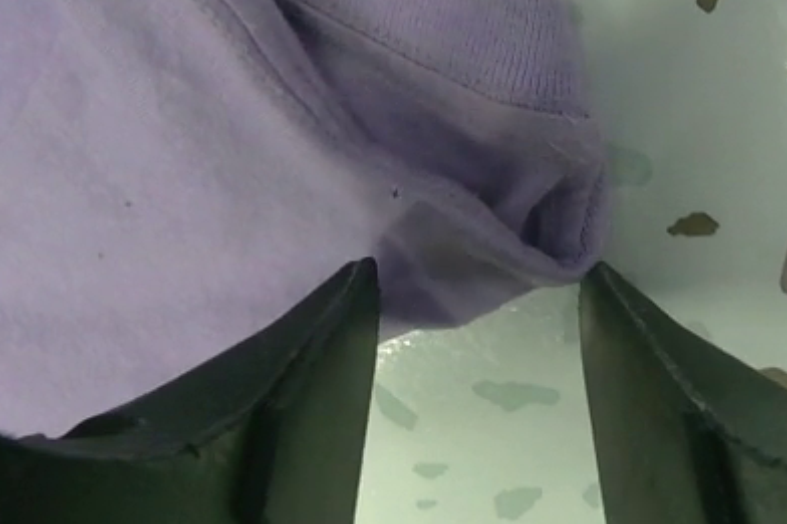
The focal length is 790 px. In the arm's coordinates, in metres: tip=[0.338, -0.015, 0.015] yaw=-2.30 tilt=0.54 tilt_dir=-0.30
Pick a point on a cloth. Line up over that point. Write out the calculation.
Cloth: pixel (143, 85)
Where the gripper would land: (476, 282)
Offset right in the image ≈ -0.062 m
Offset up in the image ≈ 0.035 m
Image right, in the arm's axes = (cos(yaw), sin(yaw)) = (cos(-2.30), sin(-2.30)) = (-0.666, -0.746)
Image up, in the arm's axes = (-sin(yaw), cos(yaw)) = (0.746, -0.666)
Move = offset right × image right + offset up × image up = -0.062 × (-0.666, -0.746) + 0.035 × (0.746, -0.666) = (0.067, 0.023) m
Target = tip + move = (0.338, -0.015) + (0.067, 0.023) = (0.405, 0.008) m
Length of the move = √(0.067² + 0.023²) = 0.071 m
Lined up to begin with (within 0.02 m)? 0.071 ≥ 0.02, so no
